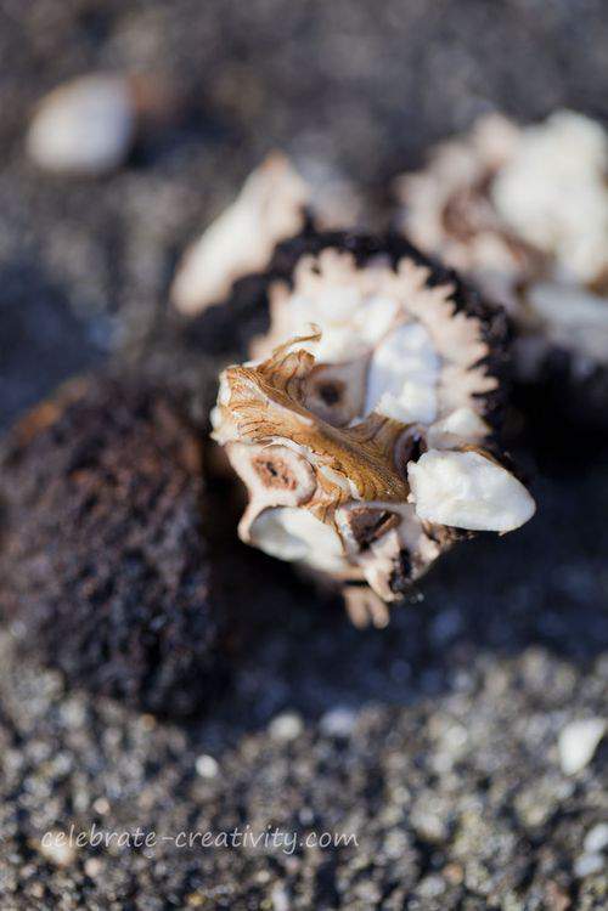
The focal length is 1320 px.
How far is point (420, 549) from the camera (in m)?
0.101
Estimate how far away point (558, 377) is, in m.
0.114
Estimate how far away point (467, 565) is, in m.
0.122
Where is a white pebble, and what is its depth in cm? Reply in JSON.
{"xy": [83, 125], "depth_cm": 13.3}
